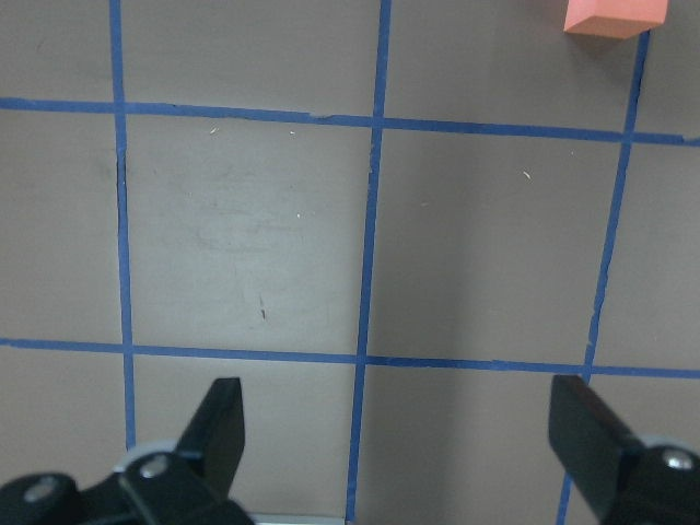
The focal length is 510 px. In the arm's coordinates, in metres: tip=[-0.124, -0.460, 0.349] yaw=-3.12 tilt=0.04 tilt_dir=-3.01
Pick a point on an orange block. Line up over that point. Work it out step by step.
Orange block: pixel (616, 19)
Where the gripper would land: (364, 229)
Gap right in the image ≈ 0.203 m
Gap up in the image ≈ 0.176 m
Image right, in the arm's axes = (cos(yaw), sin(yaw)) = (cos(-3.12), sin(-3.12)) = (-1.000, -0.022)
Image up, in the arm's axes = (-sin(yaw), cos(yaw)) = (0.022, -1.000)
Move = gap right · image right + gap up · image up = 0.203 · (-1.000, -0.022) + 0.176 · (0.022, -1.000) = (-0.199, -0.180) m
New position = tip + move = (-0.124, -0.460) + (-0.199, -0.180) = (-0.323, -0.640) m
Distance to move = √((-0.199)² + (-0.180)²) = 0.268 m
Already lined up (within 0.02 m)? 0.268 ≥ 0.02, so no
